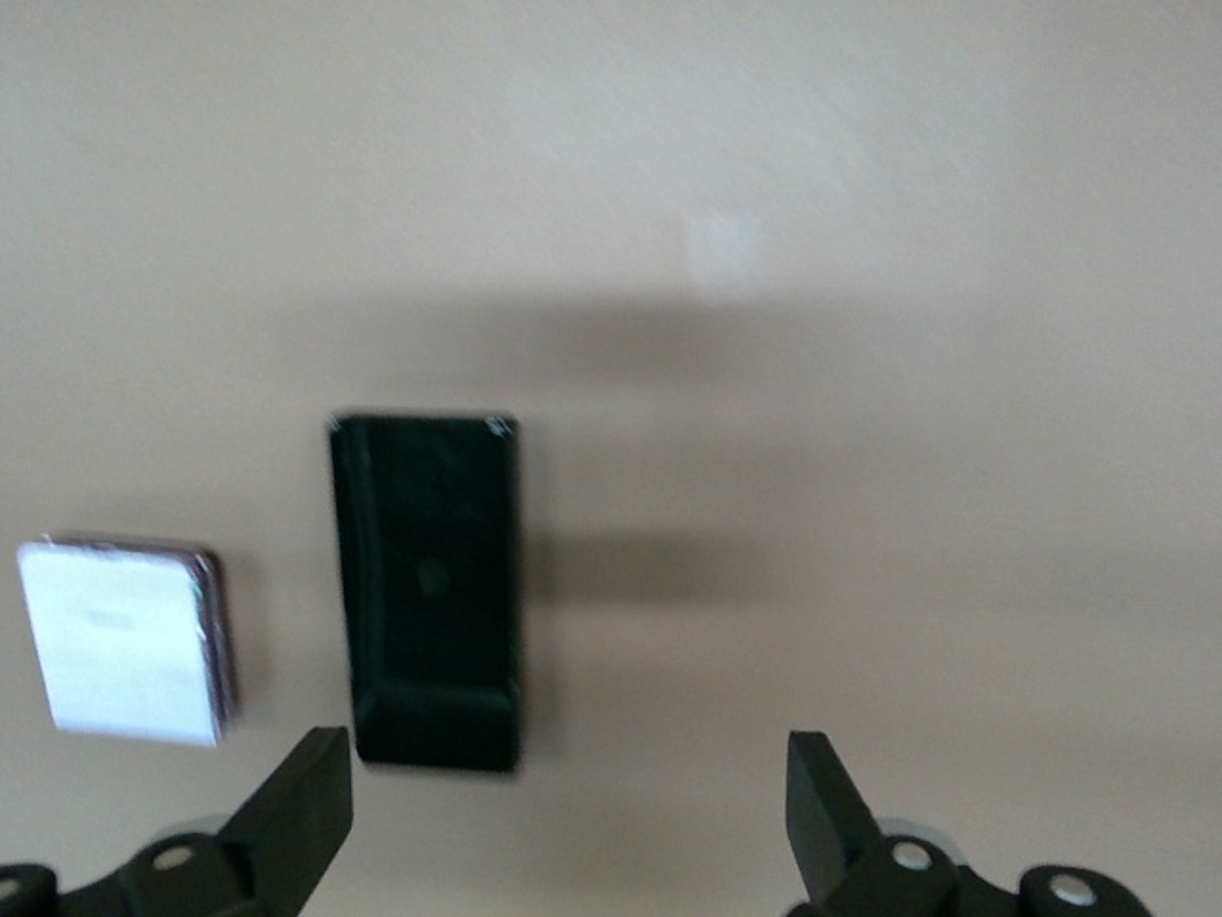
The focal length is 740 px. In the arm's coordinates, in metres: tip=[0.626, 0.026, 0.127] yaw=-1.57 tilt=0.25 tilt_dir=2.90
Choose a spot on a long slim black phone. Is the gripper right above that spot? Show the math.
Long slim black phone: pixel (428, 589)
Spot straight below the gripper: (610, 515)
Gap right in the picture: about -0.071 m
Gap up in the picture: about -0.025 m
Picture right, in the arm's axes = (cos(yaw), sin(yaw)) = (cos(-1.57), sin(-1.57)) = (0.001, -1.000)
Picture up, in the arm's axes = (-sin(yaw), cos(yaw)) = (1.000, 0.001)
Move = gap right * picture right + gap up * picture up = -0.071 * (0.001, -1.000) + (-0.025) * (1.000, 0.001) = (-0.025, 0.071) m
Target = tip + move = (0.626, 0.026) + (-0.025, 0.071) = (0.601, 0.097) m
Distance to move = sqrt((-0.025)^2 + 0.071^2) = 0.075 m
Lined up (within 0.02 m)? 0.075 >= 0.02, so no
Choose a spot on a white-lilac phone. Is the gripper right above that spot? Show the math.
White-lilac phone: pixel (126, 639)
Spot straight below the gripper: (610, 515)
Gap right in the picture: about -0.202 m
Gap up in the picture: about -0.050 m
Picture right, in the arm's axes = (cos(yaw), sin(yaw)) = (cos(-1.57), sin(-1.57)) = (0.001, -1.000)
Picture up, in the arm's axes = (-sin(yaw), cos(yaw)) = (1.000, 0.001)
Move = gap right * picture right + gap up * picture up = -0.202 * (0.001, -1.000) + (-0.050) * (1.000, 0.001) = (-0.050, 0.202) m
Target = tip + move = (0.626, 0.026) + (-0.050, 0.202) = (0.576, 0.228) m
Distance to move = sqrt((-0.050)^2 + 0.202^2) = 0.208 m
Lined up (within 0.02 m)? 0.208 >= 0.02, so no
